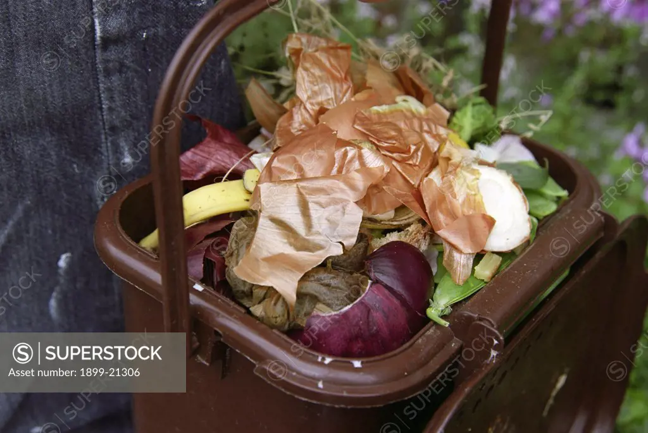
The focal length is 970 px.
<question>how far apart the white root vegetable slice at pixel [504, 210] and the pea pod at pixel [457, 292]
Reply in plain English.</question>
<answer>~6 cm</answer>
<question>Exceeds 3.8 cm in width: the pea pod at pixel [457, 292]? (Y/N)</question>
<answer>N</answer>
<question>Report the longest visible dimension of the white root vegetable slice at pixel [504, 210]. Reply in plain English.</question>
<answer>Maybe 5 cm.</answer>
